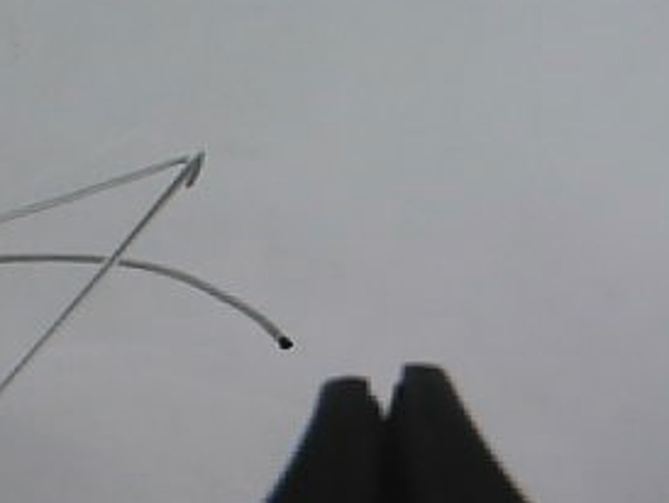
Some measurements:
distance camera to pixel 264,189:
33 centimetres
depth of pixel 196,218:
34 centimetres
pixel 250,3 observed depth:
36 centimetres
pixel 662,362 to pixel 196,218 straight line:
13 centimetres
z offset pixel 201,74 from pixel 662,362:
8 centimetres
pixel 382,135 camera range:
32 centimetres
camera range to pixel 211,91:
35 centimetres
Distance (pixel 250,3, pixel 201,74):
3 centimetres
